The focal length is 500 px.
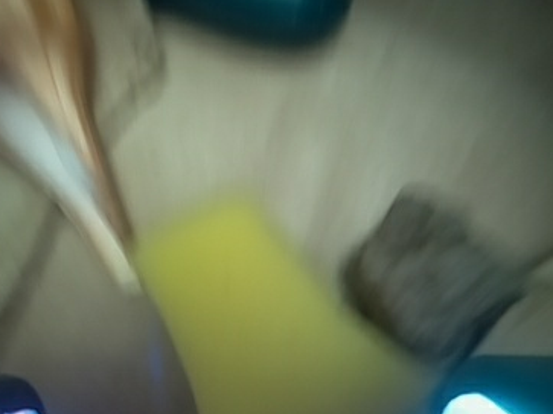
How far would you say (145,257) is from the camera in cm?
8.7

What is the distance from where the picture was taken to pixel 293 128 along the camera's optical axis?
4.84 inches

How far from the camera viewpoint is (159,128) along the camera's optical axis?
118 mm

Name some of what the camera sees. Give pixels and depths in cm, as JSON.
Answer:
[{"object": "yellow sponge", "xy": [268, 335], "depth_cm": 8.9}]

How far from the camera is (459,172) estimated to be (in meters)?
0.13

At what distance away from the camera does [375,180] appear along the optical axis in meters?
0.12

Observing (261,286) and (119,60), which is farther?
(119,60)

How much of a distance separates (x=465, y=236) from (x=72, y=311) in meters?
0.09

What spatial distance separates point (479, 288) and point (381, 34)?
6.6 centimetres

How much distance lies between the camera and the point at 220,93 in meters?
0.12

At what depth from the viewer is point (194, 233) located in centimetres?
8.7

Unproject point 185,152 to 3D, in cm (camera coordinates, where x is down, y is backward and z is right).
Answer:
(-1.3, -11.9, -2.1)

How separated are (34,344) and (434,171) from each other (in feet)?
0.34

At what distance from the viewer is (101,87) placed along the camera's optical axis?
0.11 metres

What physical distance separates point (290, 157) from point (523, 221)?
0.200ft

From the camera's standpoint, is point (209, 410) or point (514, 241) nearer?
point (209, 410)

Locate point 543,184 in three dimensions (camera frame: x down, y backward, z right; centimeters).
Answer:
(-0.6, -13.1, 6.7)
